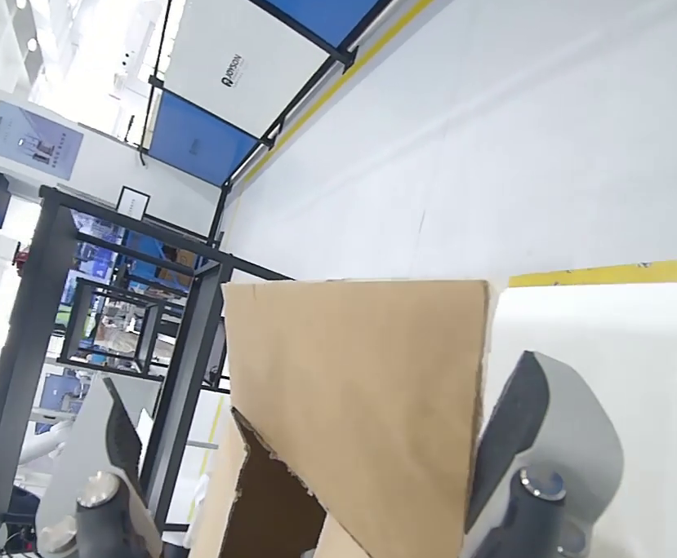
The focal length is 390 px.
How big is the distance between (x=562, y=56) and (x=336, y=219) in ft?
4.139

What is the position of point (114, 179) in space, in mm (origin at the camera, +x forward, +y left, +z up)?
(3337, 1895, 814)

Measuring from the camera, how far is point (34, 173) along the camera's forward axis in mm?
2945

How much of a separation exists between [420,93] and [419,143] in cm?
29.7

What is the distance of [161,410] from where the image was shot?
965 mm

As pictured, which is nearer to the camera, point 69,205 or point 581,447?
point 581,447

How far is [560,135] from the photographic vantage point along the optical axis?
1.180 m

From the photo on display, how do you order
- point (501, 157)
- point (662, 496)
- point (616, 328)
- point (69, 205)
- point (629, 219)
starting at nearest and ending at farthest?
1. point (662, 496)
2. point (616, 328)
3. point (69, 205)
4. point (629, 219)
5. point (501, 157)

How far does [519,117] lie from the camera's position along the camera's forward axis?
134.8 centimetres

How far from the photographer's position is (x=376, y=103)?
228.8 cm

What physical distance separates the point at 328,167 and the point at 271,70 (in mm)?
1087

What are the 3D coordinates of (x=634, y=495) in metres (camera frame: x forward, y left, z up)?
(0.213, -0.174, -0.126)

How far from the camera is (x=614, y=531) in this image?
0.699 feet

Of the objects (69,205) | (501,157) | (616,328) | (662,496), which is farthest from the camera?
(501,157)

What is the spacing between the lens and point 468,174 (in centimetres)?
146.9

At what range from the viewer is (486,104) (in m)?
1.511

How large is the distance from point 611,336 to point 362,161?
204.2 centimetres

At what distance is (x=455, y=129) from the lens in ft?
5.308

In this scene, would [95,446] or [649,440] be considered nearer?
[95,446]

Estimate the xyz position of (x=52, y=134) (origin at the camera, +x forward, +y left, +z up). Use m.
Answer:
(3.001, 2.182, 1.097)

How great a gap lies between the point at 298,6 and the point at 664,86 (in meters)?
2.198

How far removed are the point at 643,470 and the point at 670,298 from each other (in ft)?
0.339

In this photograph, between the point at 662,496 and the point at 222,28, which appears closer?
the point at 662,496
